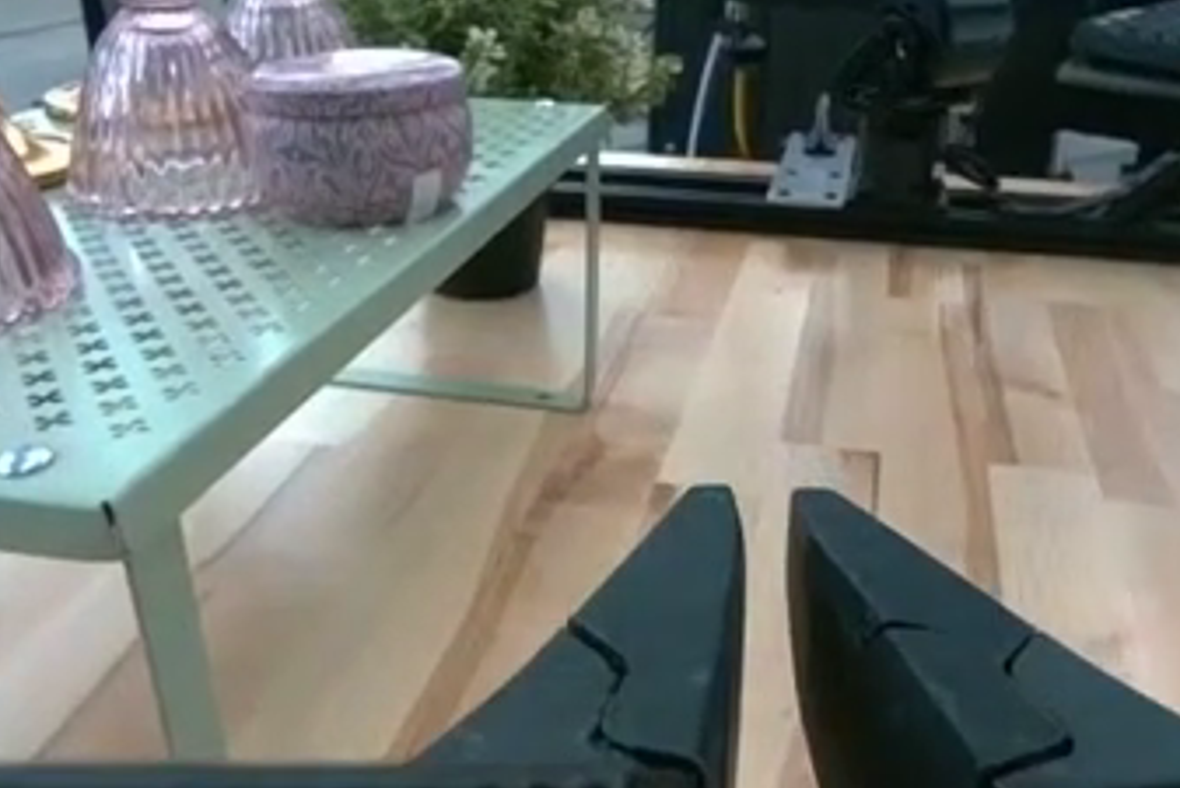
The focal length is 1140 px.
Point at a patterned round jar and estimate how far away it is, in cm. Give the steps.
Location: (362, 134)
Edges: (253, 138), (470, 138)
Span in pixels = 470 − 253 = 217 px
True span ≈ 6.1 cm
Depth = focal length × true span ÷ span in pixels = 1140 × 6.1 ÷ 217 = 32.0 cm
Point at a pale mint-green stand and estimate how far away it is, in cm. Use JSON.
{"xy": [36, 443], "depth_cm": 20.1}
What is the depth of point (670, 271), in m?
0.66
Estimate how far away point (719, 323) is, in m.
0.59
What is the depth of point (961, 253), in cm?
69.1
